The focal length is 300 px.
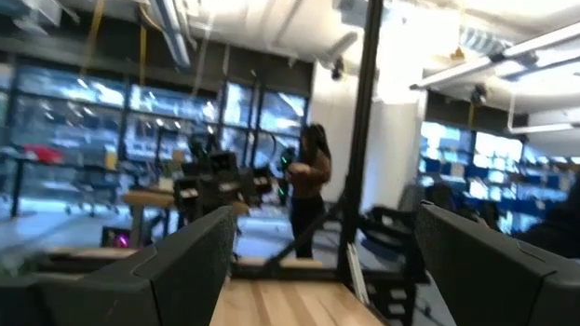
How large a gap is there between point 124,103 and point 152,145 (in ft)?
2.37

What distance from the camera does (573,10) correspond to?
3169 mm

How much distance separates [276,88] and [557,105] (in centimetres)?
465.7

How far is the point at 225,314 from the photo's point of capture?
0.58 m

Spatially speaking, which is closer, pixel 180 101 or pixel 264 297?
pixel 264 297

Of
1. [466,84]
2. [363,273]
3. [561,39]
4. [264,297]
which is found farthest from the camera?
[466,84]

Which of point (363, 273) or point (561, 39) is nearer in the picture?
point (363, 273)

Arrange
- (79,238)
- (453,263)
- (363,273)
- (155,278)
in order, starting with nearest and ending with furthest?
(155,278) < (453,263) < (363,273) < (79,238)

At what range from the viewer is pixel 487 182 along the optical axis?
4.90 meters

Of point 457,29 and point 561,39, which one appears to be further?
point 457,29

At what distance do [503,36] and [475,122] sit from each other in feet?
6.49

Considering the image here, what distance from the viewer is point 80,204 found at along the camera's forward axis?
3.90 meters

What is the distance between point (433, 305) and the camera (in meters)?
2.91

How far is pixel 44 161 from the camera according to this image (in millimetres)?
3829

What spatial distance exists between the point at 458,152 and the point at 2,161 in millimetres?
6459

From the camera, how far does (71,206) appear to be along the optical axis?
387.2cm

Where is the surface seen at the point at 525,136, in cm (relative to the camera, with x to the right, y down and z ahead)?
(417.5, -47.1, 521.8)

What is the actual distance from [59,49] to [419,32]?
15.701ft

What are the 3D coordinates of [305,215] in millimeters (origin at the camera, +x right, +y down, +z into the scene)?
(127, 419, 2402)

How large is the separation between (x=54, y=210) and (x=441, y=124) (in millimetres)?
5789

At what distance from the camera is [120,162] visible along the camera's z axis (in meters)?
4.13

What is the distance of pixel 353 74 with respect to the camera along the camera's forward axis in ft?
16.40

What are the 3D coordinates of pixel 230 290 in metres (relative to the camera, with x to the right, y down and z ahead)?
(-0.136, 0.291, 0.689)
